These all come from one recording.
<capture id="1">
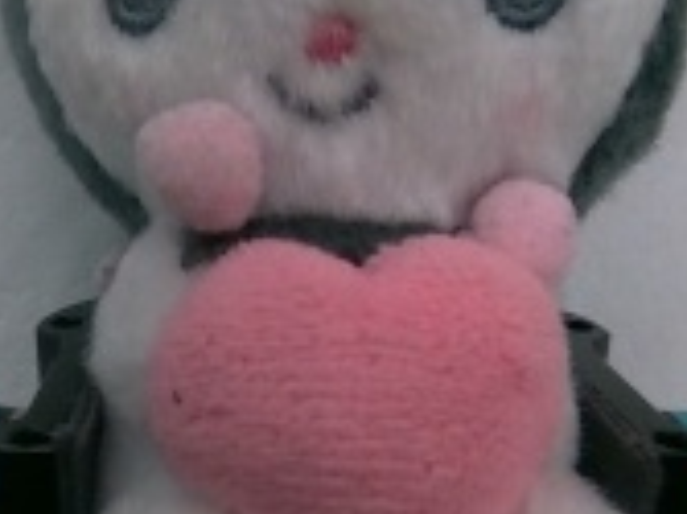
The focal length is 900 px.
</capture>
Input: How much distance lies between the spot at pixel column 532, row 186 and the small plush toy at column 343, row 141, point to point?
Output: My estimate is 0.6 inches.
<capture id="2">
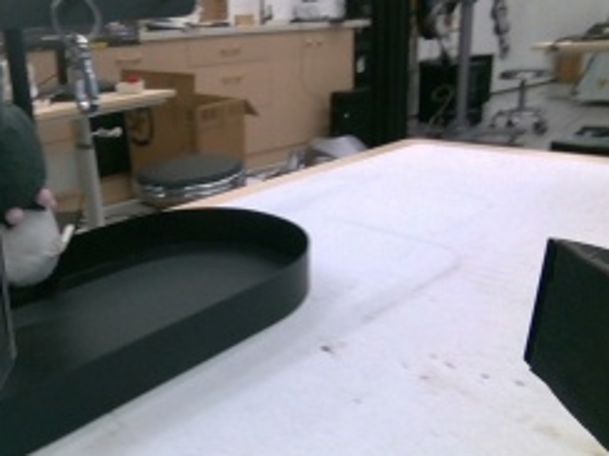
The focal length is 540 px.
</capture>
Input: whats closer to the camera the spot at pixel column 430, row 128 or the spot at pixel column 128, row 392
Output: That's the spot at pixel column 128, row 392.
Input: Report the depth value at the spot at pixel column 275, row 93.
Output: Looks like 136.3 inches.
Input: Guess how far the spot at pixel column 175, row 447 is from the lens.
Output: Depth: 8.5 inches.
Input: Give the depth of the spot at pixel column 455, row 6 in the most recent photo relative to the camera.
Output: 143.6 inches, roughly.
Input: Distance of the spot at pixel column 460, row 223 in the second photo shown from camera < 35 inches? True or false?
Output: True
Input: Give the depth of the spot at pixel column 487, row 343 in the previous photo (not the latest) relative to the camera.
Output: About 2.5 inches.
